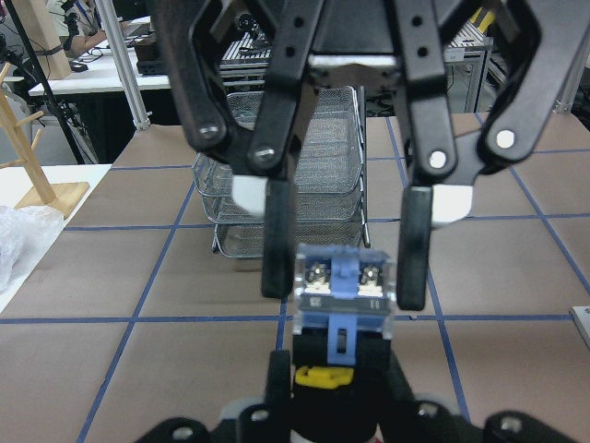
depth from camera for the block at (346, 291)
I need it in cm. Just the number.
13.0
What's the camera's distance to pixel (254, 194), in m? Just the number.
0.139
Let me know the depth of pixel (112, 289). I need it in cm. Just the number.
74.1
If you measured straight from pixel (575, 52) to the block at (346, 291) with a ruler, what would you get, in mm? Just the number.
95
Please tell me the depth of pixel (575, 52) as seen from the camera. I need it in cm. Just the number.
12.2
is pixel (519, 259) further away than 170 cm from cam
No.
